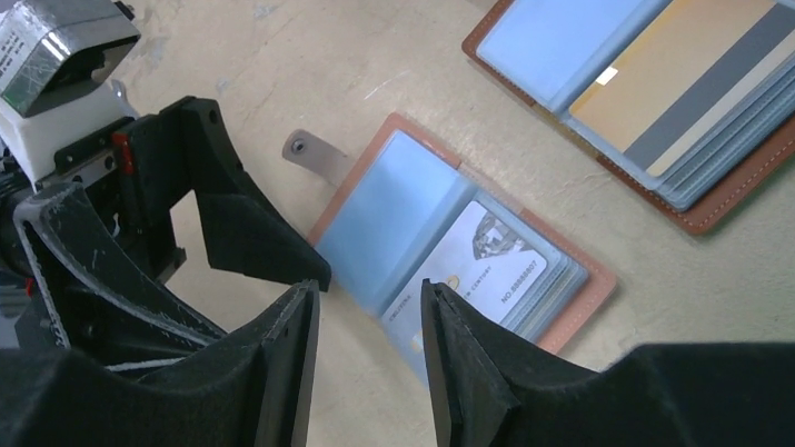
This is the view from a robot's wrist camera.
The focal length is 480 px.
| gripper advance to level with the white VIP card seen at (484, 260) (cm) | 5.6 |
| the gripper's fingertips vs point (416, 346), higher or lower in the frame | higher |
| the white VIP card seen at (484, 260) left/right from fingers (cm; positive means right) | 5.6 |
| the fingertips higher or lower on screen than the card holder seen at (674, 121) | lower |
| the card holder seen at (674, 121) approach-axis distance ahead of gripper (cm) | 8.2 |
